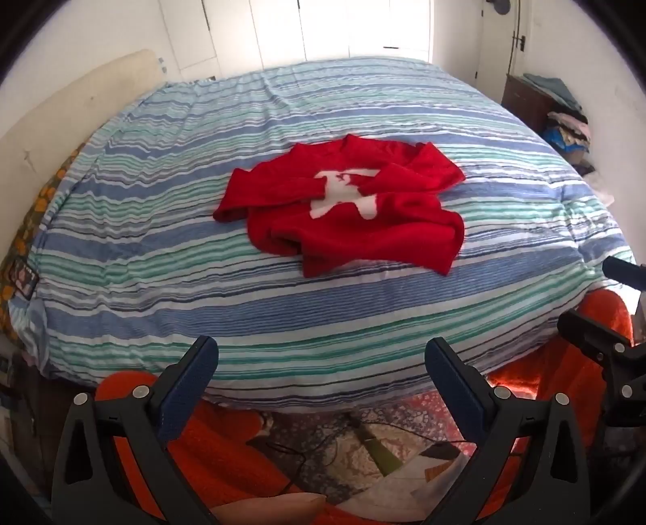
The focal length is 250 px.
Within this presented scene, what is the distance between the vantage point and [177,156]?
0.630 metres

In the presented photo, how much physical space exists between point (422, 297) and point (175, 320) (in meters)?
0.359

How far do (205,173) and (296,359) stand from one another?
0.511 m

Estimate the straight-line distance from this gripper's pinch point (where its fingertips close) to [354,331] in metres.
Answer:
0.185

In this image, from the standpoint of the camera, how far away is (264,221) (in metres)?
0.424

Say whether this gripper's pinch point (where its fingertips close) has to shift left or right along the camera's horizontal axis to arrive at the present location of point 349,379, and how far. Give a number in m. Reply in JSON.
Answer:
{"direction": "right", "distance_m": 0.036}

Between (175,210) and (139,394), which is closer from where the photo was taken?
(139,394)

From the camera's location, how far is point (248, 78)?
44.33 inches

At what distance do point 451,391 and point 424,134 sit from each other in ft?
2.210

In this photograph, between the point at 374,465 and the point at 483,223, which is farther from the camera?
the point at 374,465

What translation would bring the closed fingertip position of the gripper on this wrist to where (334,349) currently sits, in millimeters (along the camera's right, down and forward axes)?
(18, 66, 164)

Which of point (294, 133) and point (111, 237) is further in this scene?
point (294, 133)

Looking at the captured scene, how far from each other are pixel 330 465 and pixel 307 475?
73 millimetres

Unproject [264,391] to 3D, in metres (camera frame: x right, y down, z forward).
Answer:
(-0.067, 0.152, 0.272)

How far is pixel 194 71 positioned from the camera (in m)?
1.548

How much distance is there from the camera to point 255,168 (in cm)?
52.9

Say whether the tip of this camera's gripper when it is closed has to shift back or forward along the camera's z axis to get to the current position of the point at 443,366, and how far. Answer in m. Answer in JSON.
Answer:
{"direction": "back", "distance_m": 0.040}

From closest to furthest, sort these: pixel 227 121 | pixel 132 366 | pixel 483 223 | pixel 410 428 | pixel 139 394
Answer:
pixel 139 394, pixel 132 366, pixel 483 223, pixel 410 428, pixel 227 121

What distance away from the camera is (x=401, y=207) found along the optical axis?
38.2cm

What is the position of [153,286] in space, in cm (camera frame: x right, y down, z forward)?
(-30.2, 3.5, 37.9)

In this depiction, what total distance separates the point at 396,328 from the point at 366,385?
3.16 inches

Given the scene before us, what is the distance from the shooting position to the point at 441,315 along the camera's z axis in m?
0.294

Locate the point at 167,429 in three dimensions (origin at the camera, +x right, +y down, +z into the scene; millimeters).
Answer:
(-52, 55, 59)

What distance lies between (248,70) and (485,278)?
2.460 m

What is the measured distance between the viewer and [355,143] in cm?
54.3

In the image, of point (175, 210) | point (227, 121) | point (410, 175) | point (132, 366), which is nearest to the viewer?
point (132, 366)

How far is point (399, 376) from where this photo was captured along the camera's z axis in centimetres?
26.5
